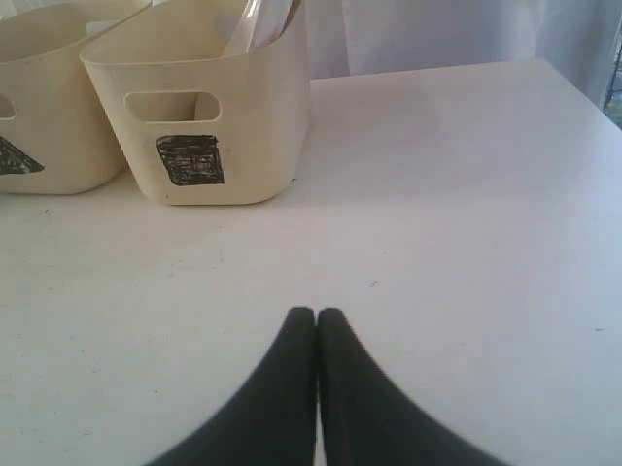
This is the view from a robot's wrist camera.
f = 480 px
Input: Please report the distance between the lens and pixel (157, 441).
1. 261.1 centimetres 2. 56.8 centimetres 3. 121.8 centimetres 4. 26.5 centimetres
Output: 4
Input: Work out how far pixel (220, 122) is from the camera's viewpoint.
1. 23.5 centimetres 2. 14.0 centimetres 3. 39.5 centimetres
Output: 3
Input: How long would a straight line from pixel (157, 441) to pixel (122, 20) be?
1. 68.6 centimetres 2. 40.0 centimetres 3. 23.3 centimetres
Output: 2
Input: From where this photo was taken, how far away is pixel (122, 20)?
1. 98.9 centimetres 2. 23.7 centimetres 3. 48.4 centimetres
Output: 3
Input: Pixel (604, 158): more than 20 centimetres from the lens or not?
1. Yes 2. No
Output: 1
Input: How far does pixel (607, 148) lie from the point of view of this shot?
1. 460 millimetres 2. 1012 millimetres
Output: 1
